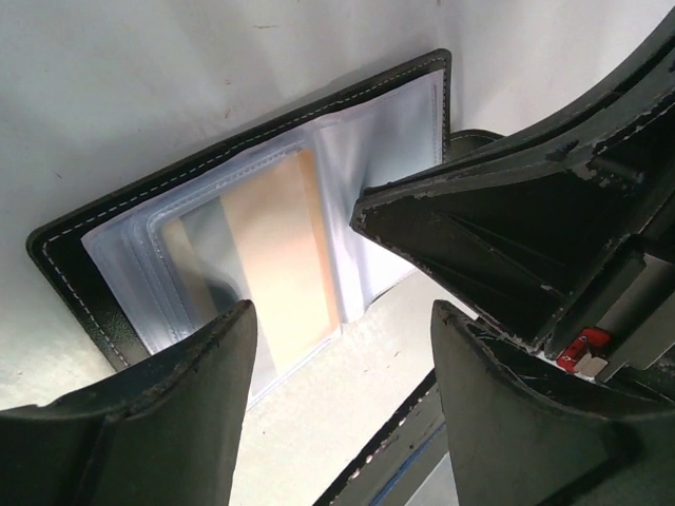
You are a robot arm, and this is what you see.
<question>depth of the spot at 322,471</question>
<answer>roughly 272 mm</answer>
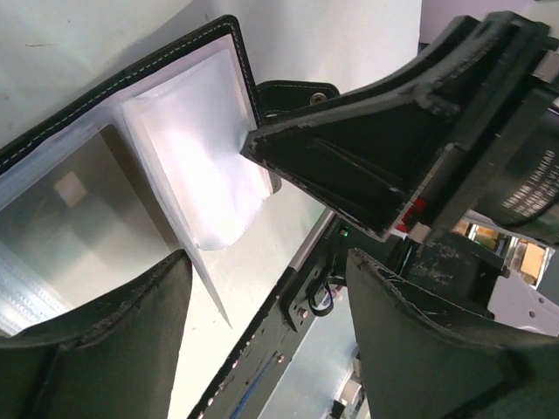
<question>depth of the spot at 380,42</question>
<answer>roughly 349 mm</answer>
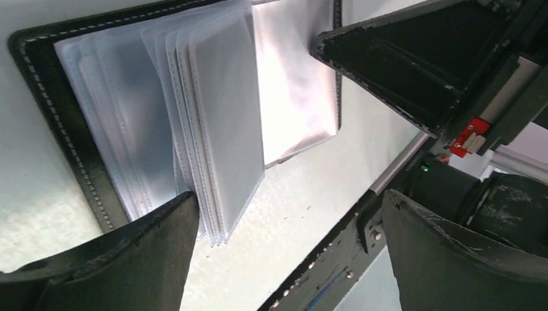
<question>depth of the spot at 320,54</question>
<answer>roughly 189 mm</answer>
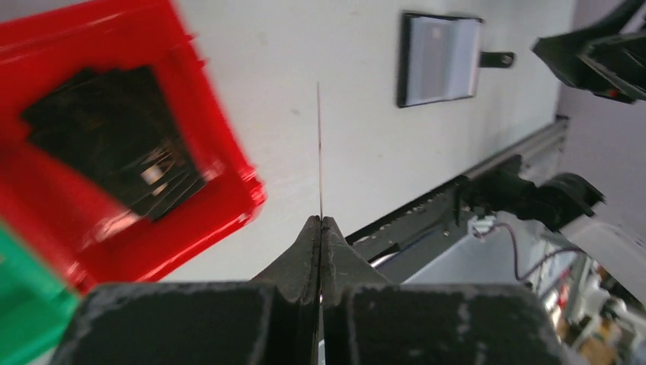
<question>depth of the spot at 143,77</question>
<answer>roughly 230 mm</answer>
